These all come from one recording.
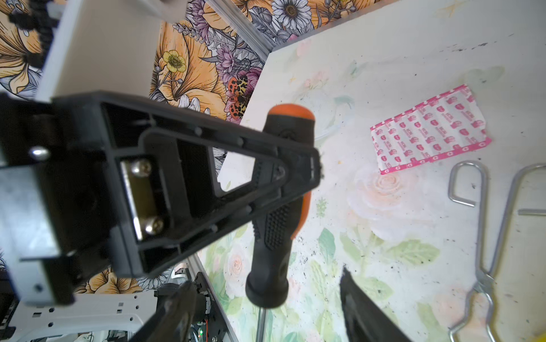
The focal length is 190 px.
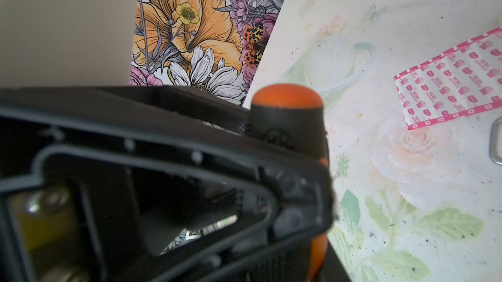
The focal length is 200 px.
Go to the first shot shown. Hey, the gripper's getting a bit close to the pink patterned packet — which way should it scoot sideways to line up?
right
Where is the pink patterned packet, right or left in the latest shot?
right
